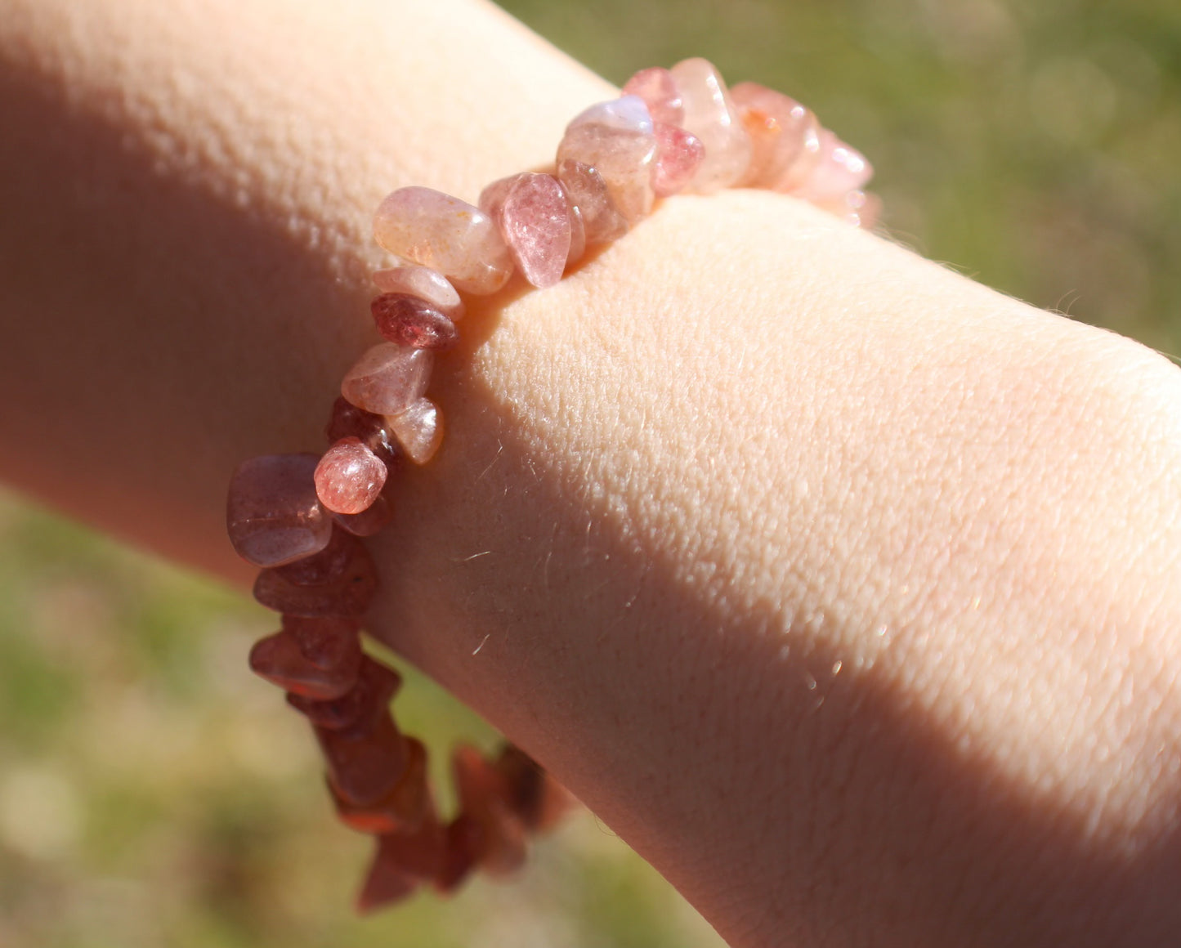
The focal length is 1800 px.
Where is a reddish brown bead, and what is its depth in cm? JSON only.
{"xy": [489, 811], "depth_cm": 16.2}
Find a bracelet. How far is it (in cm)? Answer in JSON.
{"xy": [410, 425], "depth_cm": 12.7}
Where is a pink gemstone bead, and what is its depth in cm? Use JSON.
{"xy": [445, 238], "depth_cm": 12.8}
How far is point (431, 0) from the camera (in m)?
0.145
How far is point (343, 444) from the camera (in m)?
0.128
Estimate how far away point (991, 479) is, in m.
0.118
